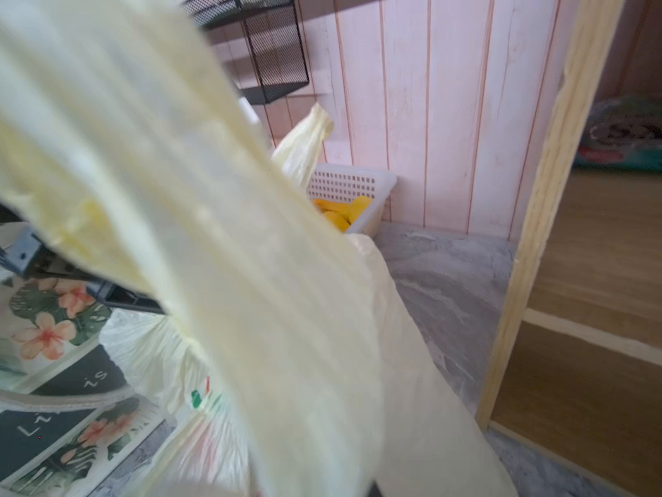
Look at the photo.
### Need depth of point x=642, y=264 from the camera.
about 7.0 inches

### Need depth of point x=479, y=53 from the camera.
about 14.5 inches

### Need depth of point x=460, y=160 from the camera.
about 17.9 inches

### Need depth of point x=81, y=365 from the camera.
about 10.4 inches

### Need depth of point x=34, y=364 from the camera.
about 9.6 inches

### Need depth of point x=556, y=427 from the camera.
about 9.9 inches

